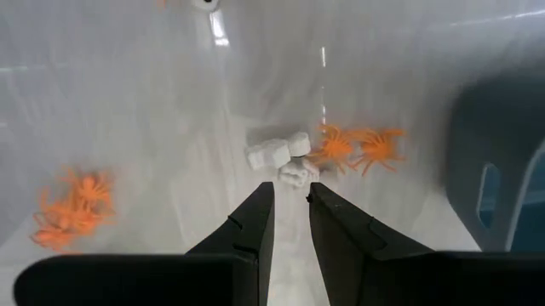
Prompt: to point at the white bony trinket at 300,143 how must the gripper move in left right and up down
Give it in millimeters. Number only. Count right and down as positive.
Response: (5, -9)

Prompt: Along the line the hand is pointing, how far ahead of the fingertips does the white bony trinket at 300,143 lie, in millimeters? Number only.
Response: 43

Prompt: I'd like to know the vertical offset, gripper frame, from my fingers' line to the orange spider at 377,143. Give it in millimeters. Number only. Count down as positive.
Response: -4

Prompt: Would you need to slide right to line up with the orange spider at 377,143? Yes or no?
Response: Yes.

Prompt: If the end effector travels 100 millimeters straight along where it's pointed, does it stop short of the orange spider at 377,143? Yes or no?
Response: No.

